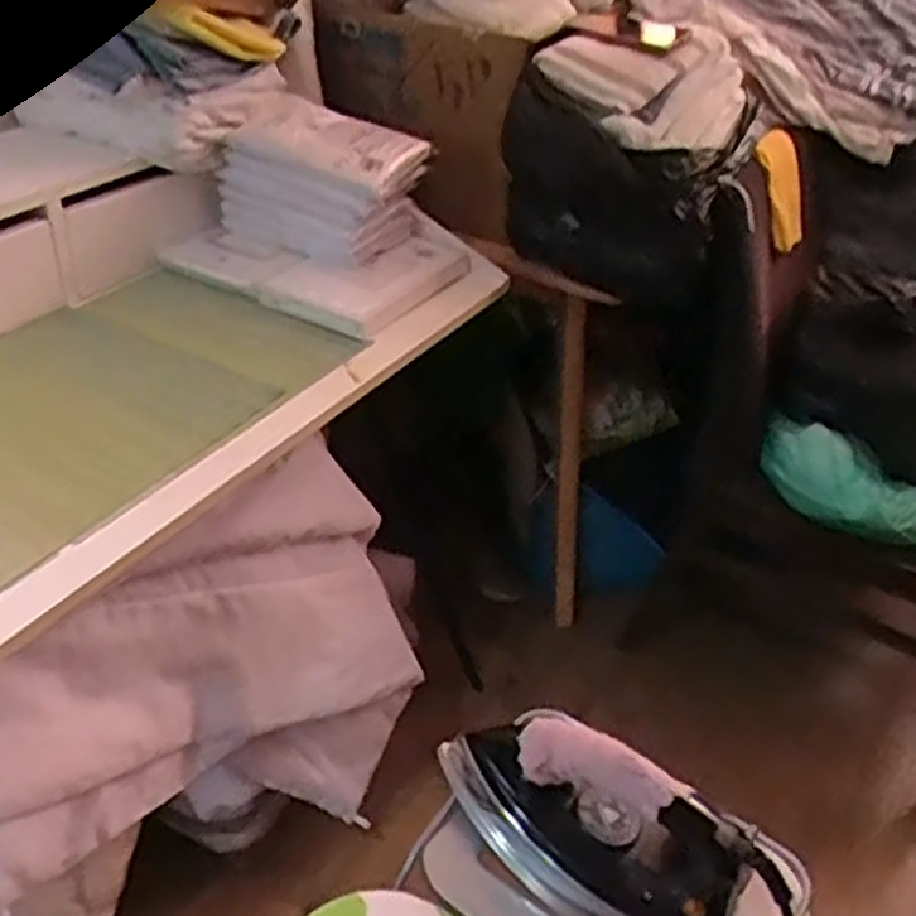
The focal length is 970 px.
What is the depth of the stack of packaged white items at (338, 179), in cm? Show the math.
Endpoints: (223, 152), (411, 217)
True span ~ 25.7 cm
Apparent span = sqrt((411 - 223)**2 + (217 - 152)**2) = 199 px
Distance = focal length * true span / apparent span = 970 * 25.7 / 199 = 125.3 cm
